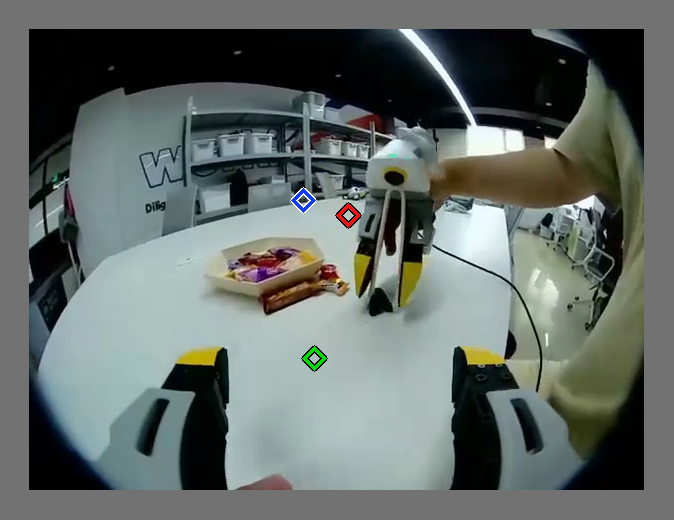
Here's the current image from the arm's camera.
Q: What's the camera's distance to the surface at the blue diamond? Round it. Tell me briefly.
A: Close to 265 cm.
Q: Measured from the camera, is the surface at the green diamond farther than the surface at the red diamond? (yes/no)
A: No
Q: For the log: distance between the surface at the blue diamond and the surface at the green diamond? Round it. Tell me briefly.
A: Close to 266 cm.
